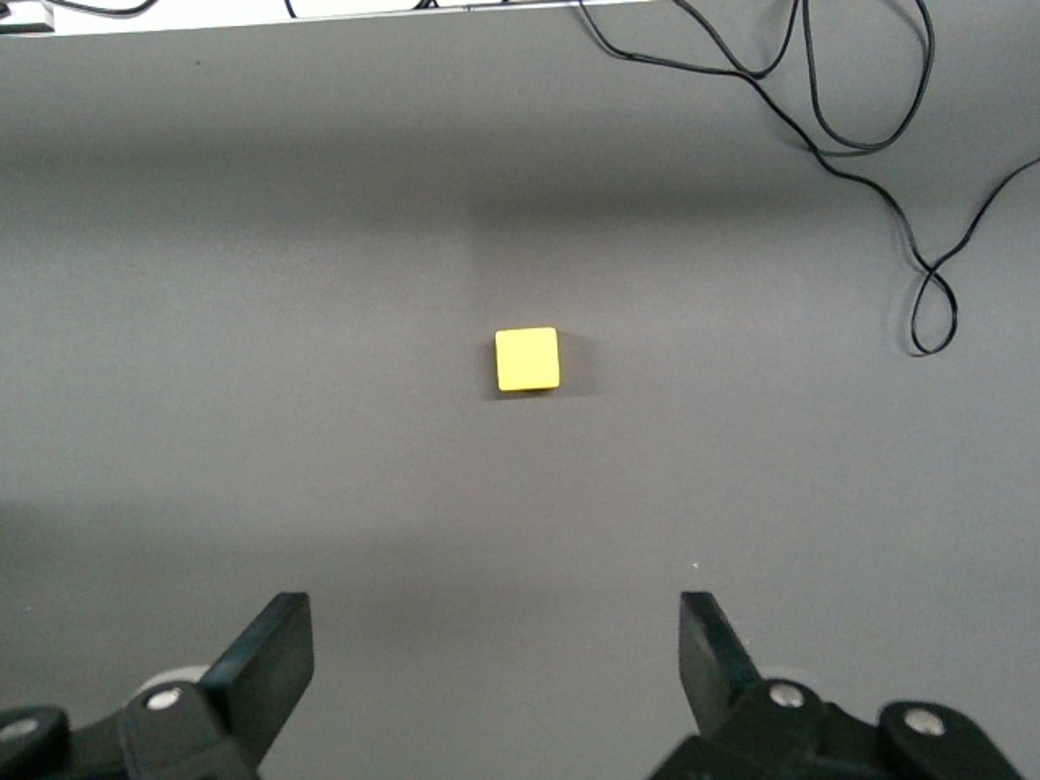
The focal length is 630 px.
Could you tell me whether the block would fit into a gap 35 mm wide?
A. Yes B. No
B
